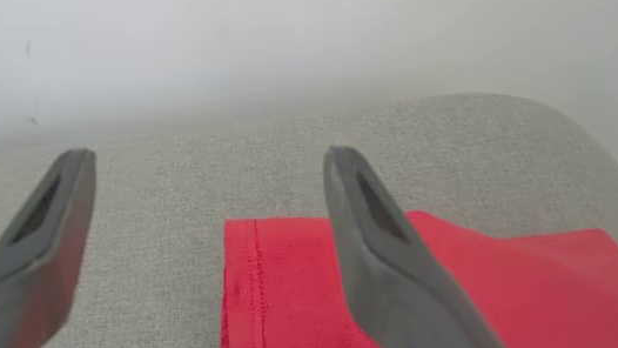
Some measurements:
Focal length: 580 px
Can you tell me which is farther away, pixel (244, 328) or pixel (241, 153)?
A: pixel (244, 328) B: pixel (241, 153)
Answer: B
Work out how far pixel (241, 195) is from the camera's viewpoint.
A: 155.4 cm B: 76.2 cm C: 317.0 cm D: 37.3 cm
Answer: D
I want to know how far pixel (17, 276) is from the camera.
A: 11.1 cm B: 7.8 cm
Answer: B
